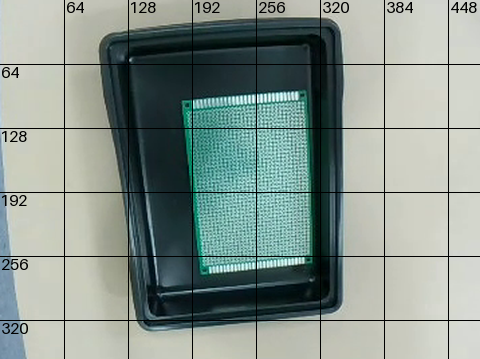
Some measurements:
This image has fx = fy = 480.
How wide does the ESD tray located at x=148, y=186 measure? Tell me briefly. Just about 131 millimeters.
